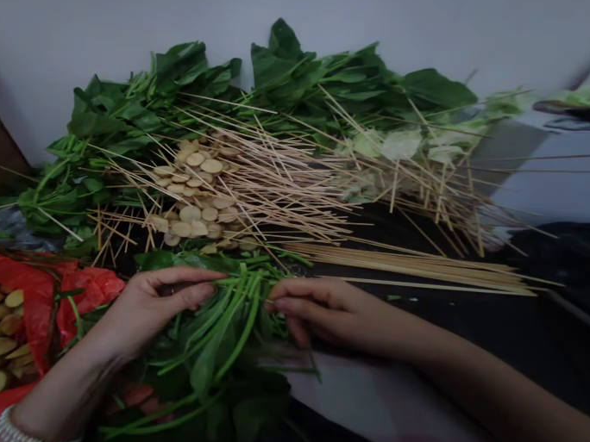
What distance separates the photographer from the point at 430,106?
1.633ft

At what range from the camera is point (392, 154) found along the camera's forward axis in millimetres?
507

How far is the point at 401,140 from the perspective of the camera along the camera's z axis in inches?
20.12

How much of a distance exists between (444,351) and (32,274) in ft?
1.441

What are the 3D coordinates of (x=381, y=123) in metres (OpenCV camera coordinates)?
(0.145, -0.230, 0.527)

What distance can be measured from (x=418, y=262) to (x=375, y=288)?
0.097 m

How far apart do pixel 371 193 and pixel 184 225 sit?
0.402 m

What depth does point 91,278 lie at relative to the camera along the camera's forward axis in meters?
0.301

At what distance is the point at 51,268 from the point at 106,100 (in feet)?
1.181

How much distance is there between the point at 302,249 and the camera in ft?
1.515

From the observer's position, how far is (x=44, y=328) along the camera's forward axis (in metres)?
0.244

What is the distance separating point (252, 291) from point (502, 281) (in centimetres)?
36.1

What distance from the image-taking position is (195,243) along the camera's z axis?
40.3 cm

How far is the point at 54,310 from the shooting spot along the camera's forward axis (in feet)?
0.835

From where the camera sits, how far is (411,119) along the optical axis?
1.578ft

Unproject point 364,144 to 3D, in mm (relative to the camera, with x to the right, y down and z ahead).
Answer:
(116, -183, 529)

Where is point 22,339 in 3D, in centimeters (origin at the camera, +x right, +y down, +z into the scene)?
(-30.2, 18.3, 24.5)

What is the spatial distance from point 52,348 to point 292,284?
26.4 cm
